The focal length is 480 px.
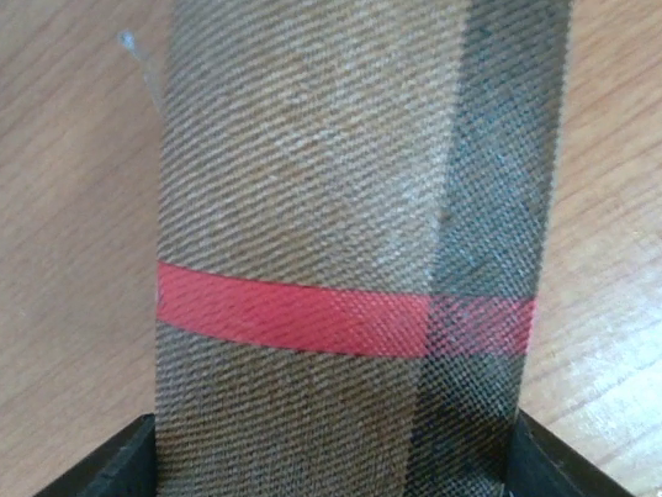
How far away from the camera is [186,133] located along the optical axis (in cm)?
6.9

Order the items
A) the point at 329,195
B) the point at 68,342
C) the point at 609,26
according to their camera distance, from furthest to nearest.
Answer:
the point at 68,342
the point at 609,26
the point at 329,195

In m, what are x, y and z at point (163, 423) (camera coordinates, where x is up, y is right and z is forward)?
(-0.027, -0.025, 0.071)

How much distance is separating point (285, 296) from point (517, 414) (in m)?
0.042

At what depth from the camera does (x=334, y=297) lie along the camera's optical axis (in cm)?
6.6

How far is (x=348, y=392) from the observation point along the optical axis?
67 mm

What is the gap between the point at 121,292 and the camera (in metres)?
0.115

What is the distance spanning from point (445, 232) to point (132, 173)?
3.00 inches

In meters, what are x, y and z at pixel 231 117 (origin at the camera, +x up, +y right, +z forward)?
(0.018, -0.014, 0.065)

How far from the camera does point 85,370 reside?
12.1 centimetres

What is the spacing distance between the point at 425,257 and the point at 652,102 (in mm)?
62

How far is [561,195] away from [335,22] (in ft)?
0.198

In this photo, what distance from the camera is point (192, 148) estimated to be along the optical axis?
68 mm

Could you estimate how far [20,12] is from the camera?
0.347 feet

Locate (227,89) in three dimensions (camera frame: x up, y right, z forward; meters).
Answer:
(0.021, -0.014, 0.065)

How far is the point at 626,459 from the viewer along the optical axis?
10.6 cm

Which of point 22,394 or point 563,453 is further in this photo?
point 22,394

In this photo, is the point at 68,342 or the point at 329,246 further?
the point at 68,342

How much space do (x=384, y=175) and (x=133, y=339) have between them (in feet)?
0.273

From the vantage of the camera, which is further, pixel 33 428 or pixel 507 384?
pixel 33 428

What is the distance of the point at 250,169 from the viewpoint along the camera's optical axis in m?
0.065

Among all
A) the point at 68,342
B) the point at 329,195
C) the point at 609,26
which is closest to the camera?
the point at 329,195

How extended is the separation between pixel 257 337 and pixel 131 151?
0.064 meters
